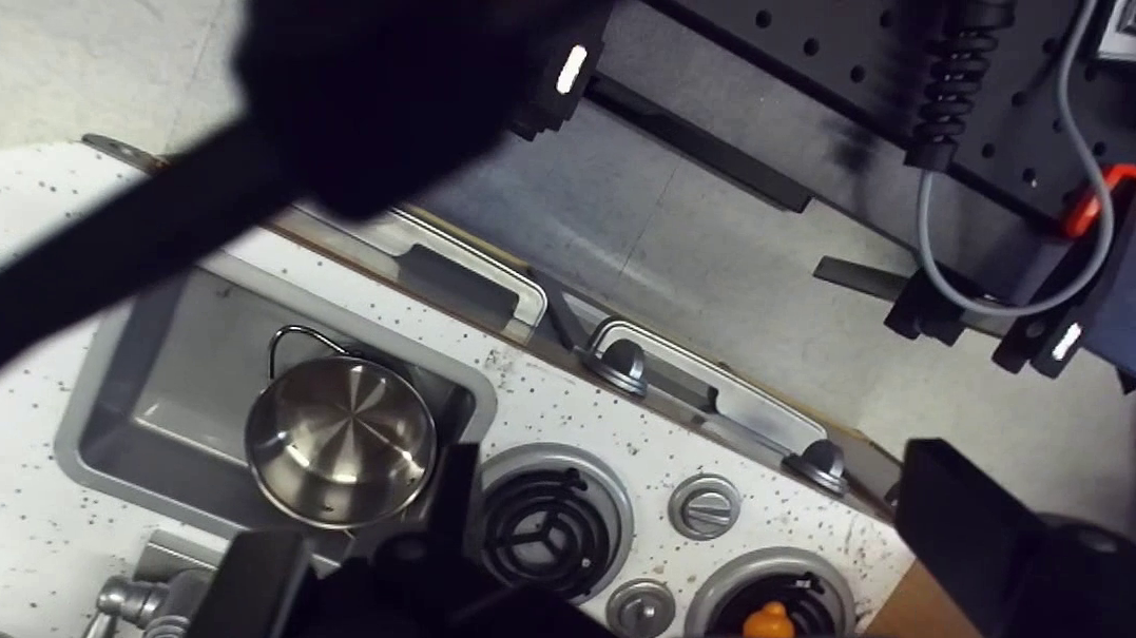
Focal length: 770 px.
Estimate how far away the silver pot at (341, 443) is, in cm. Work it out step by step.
Physical size ≈ 13.2 cm
Edges: (245, 441), (437, 441)
Apparent size = 437 - 245 = 192 px
Depth = focal length × physical size / apparent size = 770 × 13.2 / 192 = 52.9 cm
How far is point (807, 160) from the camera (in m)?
0.383
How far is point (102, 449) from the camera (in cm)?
55.2
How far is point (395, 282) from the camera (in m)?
0.550
